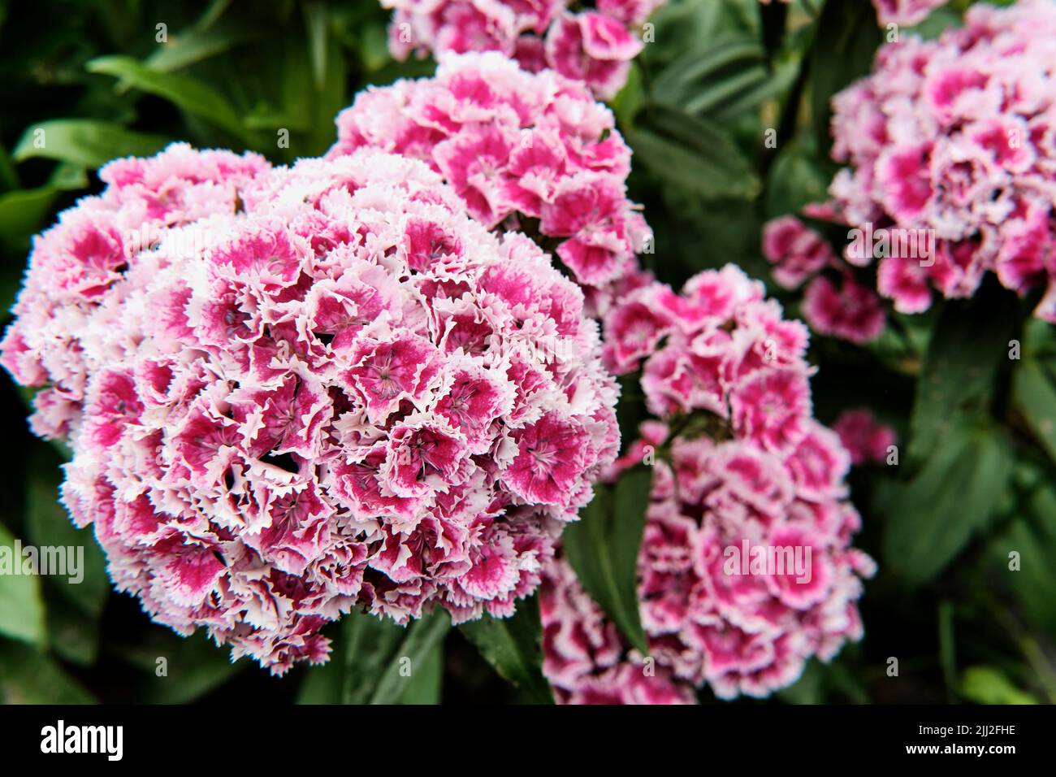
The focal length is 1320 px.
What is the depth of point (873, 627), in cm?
41.5
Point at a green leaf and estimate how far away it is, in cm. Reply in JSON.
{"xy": [612, 549], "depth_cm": 30.3}
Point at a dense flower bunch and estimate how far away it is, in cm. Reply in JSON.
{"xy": [721, 506], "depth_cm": 31.7}
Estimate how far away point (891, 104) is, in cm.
32.2
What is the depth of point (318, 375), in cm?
24.3
